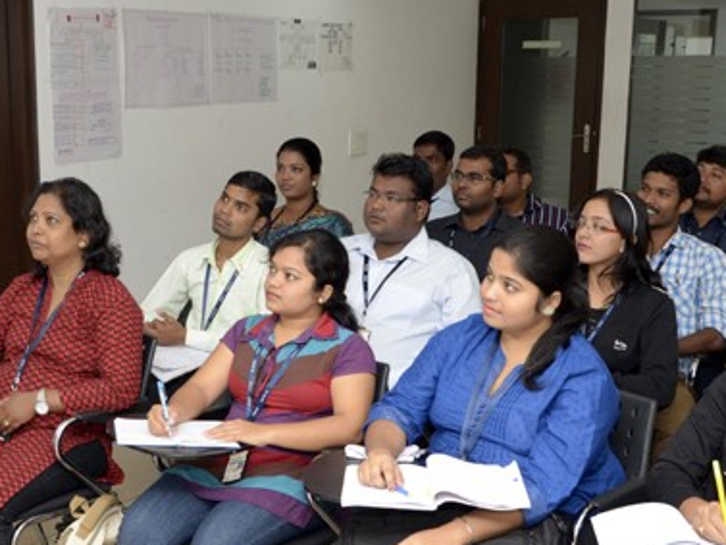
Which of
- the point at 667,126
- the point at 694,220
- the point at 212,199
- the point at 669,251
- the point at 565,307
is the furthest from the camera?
the point at 667,126

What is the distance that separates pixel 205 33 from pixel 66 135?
118cm

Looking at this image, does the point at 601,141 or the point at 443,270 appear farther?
the point at 601,141

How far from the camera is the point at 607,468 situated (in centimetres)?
256

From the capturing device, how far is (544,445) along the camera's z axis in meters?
2.40

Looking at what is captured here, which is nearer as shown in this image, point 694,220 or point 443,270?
point 443,270

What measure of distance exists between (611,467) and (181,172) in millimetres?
3757

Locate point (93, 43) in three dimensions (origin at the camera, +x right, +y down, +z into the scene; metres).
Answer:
(-1.28, -1.09, 5.20)

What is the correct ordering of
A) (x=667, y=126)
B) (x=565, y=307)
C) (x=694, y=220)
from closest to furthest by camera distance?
(x=565, y=307)
(x=694, y=220)
(x=667, y=126)

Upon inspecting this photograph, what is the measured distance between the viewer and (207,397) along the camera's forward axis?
2.82 m

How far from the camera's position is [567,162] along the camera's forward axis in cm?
874

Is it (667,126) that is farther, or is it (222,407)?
(667,126)

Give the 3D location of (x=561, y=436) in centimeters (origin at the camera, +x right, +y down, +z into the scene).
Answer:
(42, 35, 239)

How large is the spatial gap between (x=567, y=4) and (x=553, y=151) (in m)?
1.10

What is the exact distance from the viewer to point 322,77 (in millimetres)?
6945

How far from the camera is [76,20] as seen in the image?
16.7 feet

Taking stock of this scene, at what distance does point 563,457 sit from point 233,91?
4207 mm

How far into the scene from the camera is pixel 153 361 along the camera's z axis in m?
3.24

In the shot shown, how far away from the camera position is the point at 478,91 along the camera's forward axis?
888cm

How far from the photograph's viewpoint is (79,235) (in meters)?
2.98

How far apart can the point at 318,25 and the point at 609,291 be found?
410 centimetres

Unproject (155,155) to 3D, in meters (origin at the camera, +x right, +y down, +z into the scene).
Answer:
(-1.07, -0.60, 5.66)

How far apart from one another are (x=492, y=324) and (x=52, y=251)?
1.22 meters
